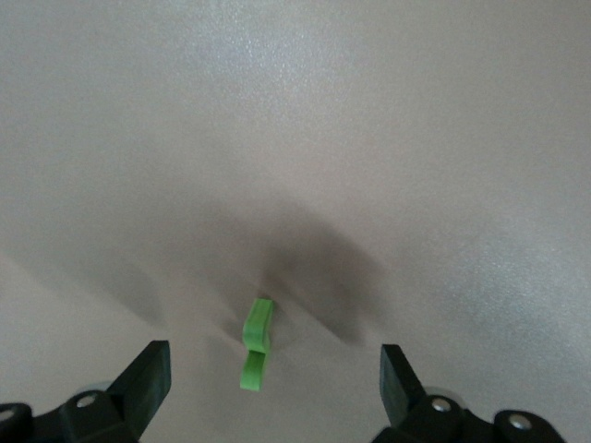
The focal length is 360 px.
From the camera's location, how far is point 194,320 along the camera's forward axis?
17.5 centimetres

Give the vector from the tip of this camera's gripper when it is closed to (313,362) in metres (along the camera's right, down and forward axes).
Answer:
(0.018, 0.004, 0.009)

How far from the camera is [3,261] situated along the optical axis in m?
0.180

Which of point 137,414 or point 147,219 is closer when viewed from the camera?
point 137,414

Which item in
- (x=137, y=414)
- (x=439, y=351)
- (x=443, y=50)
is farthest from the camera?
(x=439, y=351)

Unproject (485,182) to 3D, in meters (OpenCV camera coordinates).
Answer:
(0.079, -0.018, 0.150)

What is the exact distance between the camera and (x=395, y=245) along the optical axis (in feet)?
0.522

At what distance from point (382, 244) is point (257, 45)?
101mm

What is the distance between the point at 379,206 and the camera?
15.7 cm

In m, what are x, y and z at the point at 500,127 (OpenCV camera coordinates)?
(0.083, -0.040, 0.146)

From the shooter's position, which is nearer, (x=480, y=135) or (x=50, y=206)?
(x=480, y=135)

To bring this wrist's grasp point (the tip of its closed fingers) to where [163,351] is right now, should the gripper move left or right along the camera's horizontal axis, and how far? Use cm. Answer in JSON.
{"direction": "left", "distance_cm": 4.4}

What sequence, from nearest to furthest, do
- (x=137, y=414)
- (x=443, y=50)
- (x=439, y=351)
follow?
1. (x=137, y=414)
2. (x=443, y=50)
3. (x=439, y=351)

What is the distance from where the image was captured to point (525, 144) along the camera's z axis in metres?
0.146

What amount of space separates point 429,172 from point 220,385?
14.4cm

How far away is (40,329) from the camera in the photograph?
185mm

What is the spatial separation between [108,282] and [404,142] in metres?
0.155

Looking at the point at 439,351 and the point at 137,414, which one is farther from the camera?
the point at 439,351

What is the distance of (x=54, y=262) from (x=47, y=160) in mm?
50

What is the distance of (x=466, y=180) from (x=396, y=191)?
2.9 centimetres

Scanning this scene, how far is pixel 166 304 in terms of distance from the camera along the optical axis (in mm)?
175

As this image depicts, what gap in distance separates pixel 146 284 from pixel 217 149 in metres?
0.075

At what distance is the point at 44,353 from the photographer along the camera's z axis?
0.188 m

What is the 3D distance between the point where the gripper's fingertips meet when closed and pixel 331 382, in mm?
32

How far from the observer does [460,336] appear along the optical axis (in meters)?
0.164

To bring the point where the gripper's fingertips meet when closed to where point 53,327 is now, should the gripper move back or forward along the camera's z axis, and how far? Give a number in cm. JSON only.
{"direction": "forward", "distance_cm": 2.0}

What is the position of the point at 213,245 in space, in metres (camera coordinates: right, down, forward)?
(-0.040, 0.009, 0.167)
